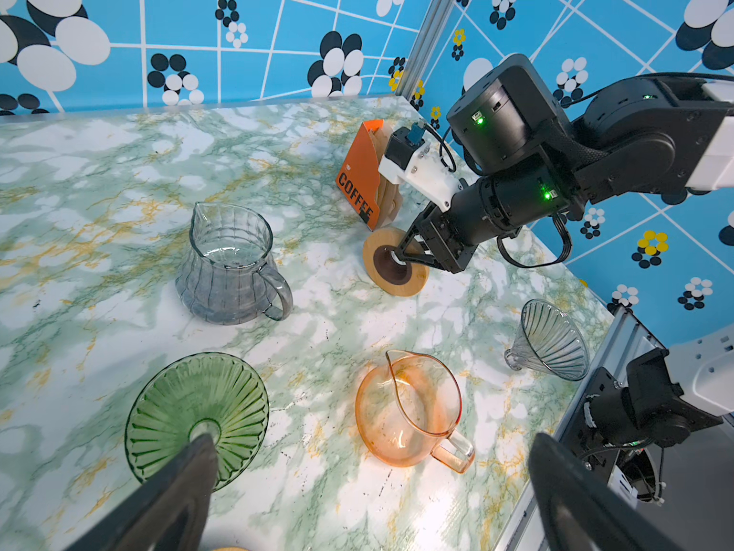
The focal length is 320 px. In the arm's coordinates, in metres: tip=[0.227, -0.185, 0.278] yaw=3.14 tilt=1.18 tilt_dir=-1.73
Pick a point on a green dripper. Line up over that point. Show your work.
Green dripper: pixel (198, 418)
Spot straight below the gripper: (261, 517)
Offset right in the picture ≈ -0.072 m
Offset up in the picture ≈ 0.068 m
Picture right, in the arm's axes = (cos(yaw), sin(yaw)) = (cos(3.14), sin(3.14)) = (-1.000, 0.002)
Picture up, in the arm's axes = (-sin(yaw), cos(yaw)) = (-0.002, -1.000)
Move = offset right · picture right + offset up · picture up = -0.072 · (-1.000, 0.002) + 0.068 · (-0.002, -1.000) = (0.072, -0.068) m
New position = tip + move = (0.227, -0.185) + (0.072, -0.068) = (0.299, -0.253) m
Length of the move = √(0.072² + (-0.068)²) = 0.099 m
Lined up before moving (within 0.02 m)? 0.099 ≥ 0.02, so no
